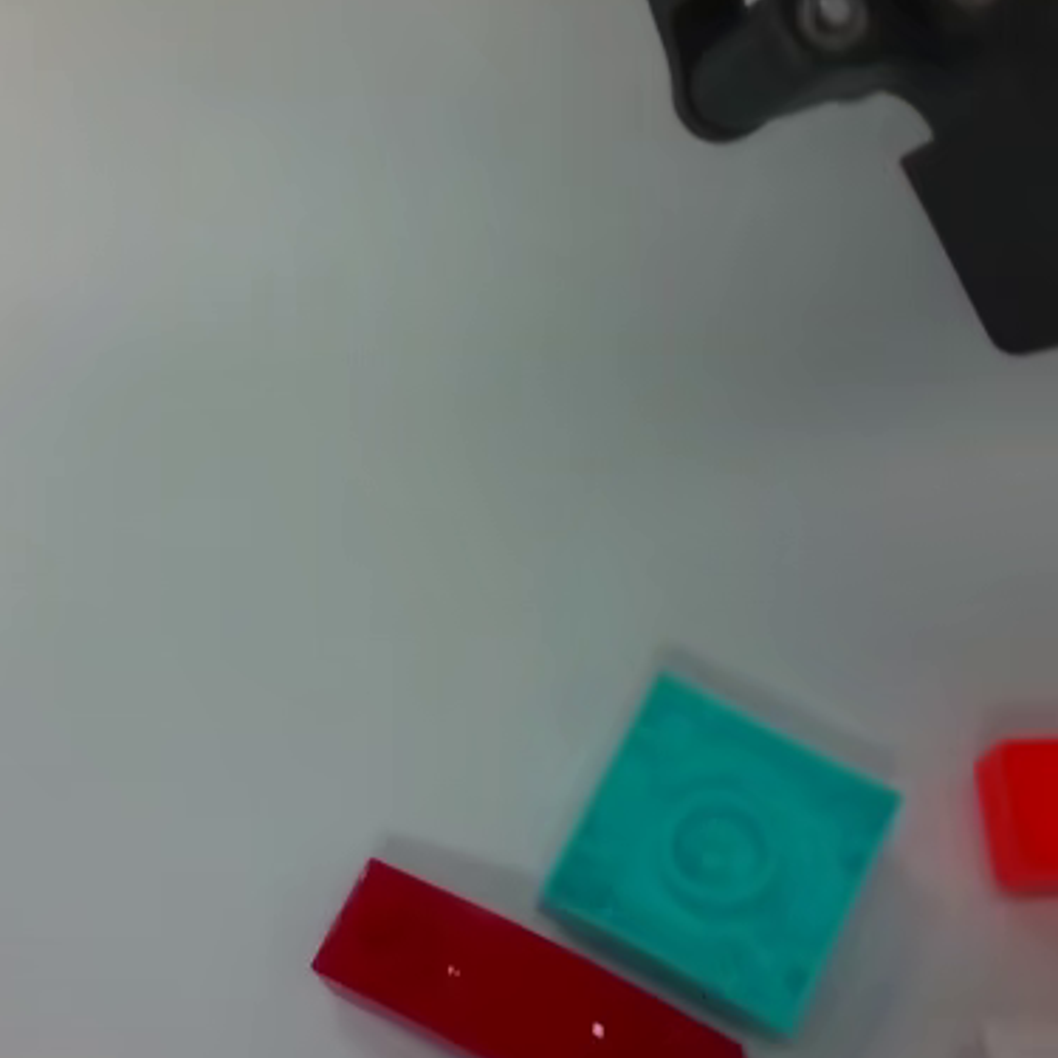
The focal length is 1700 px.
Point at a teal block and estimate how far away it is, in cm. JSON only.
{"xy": [715, 861], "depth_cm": 19.8}
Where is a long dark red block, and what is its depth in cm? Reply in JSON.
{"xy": [438, 960], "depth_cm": 19.4}
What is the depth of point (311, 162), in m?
0.246
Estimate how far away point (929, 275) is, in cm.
23.6
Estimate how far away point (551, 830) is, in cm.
20.9
